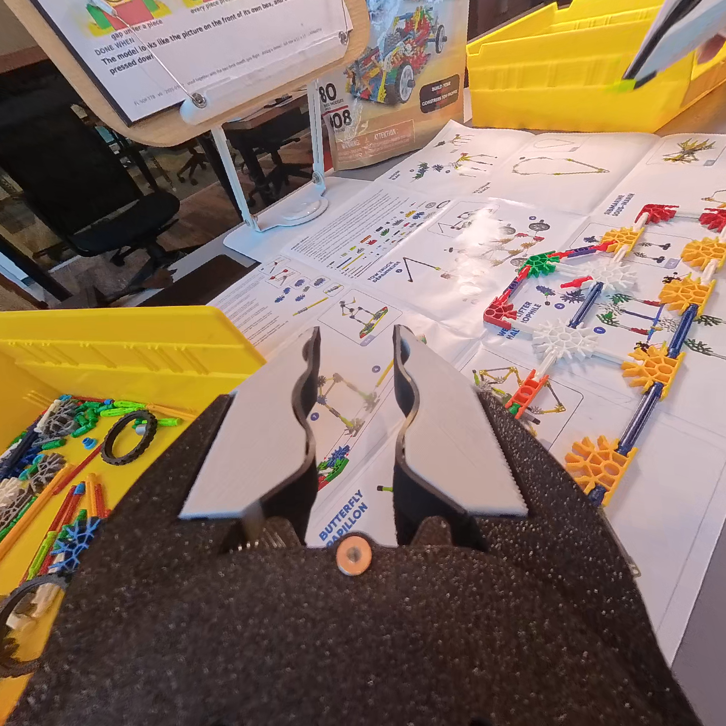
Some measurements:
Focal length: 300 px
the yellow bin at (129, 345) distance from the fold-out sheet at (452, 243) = 29.9 centimeters
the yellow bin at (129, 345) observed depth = 20.3 centimeters
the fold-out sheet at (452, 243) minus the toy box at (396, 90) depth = -13.7 centimeters
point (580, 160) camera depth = 35.8 centimeters
